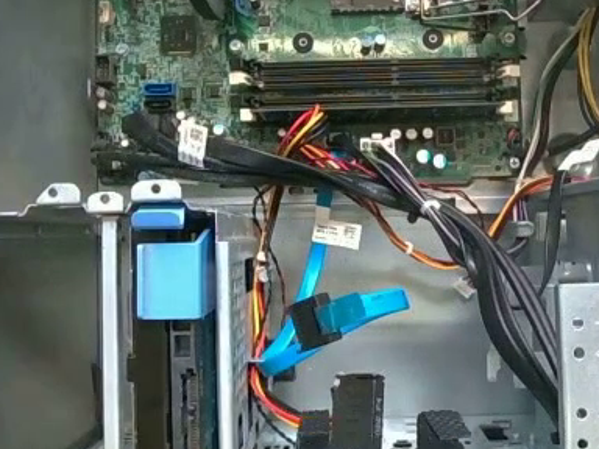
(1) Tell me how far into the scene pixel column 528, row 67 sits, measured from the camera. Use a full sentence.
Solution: Looking through the camera, pixel column 528, row 67 is about 35.4 centimetres away.
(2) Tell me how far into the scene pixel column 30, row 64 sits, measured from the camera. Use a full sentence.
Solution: Looking through the camera, pixel column 30, row 64 is about 28.2 centimetres away.
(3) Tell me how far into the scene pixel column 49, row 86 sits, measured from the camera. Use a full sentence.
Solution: Looking through the camera, pixel column 49, row 86 is about 30.0 centimetres away.
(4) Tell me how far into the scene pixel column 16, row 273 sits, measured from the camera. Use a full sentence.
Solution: Looking through the camera, pixel column 16, row 273 is about 28.1 centimetres away.
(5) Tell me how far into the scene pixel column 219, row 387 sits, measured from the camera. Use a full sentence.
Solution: Looking through the camera, pixel column 219, row 387 is about 22.4 centimetres away.
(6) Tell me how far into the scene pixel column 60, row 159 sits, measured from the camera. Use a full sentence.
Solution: Looking through the camera, pixel column 60, row 159 is about 31.1 centimetres away.
